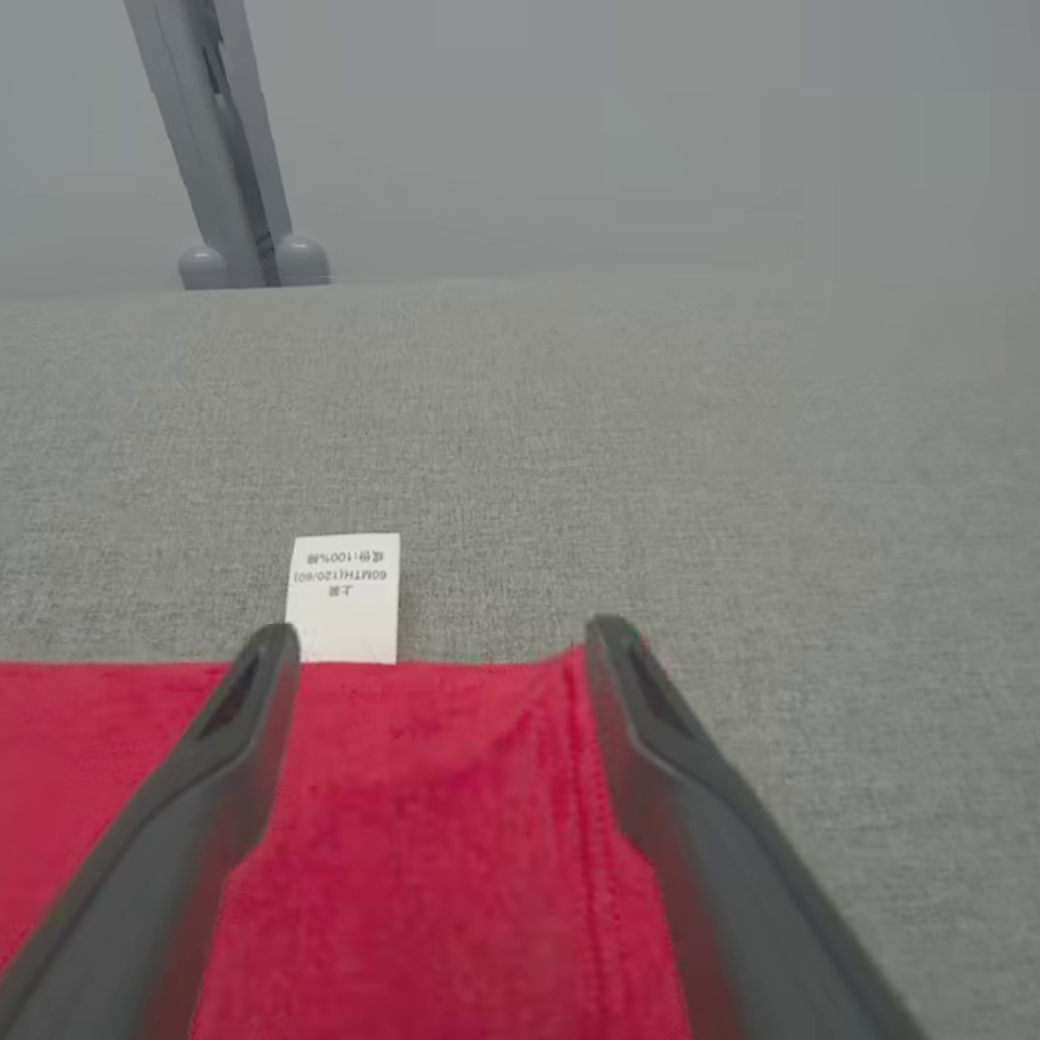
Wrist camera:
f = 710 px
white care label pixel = [344, 595]
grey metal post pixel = [218, 146]
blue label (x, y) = Not found.
